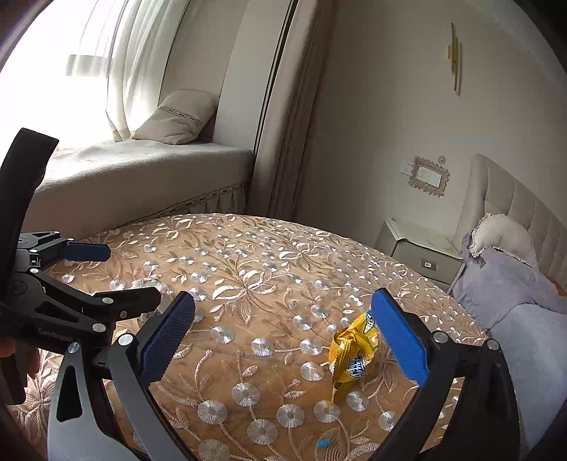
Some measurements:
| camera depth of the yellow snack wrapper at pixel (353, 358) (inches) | 6.4 |
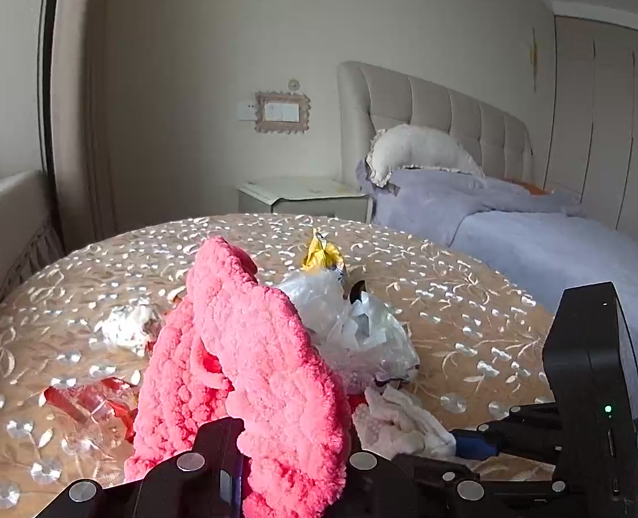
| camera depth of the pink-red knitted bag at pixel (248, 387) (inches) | 3.3 |
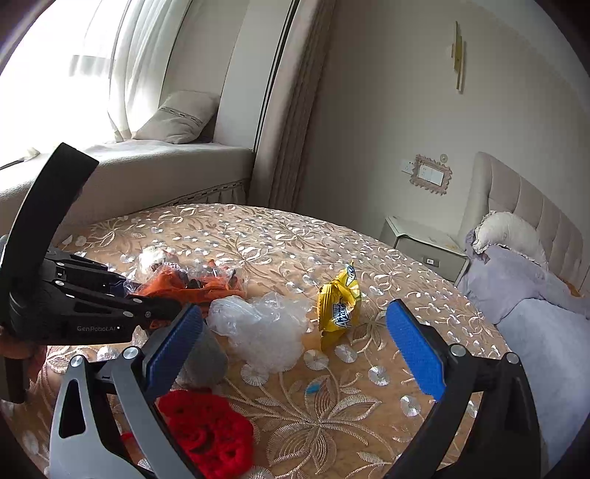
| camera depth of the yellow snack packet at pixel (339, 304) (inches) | 8.4 |
